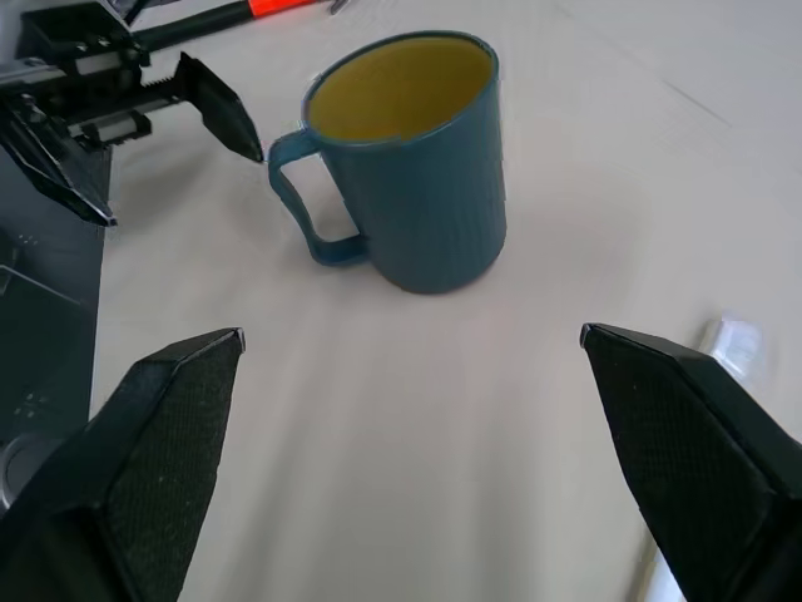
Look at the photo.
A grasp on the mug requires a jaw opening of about 10.0 cm.
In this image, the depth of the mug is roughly 18.6 cm.
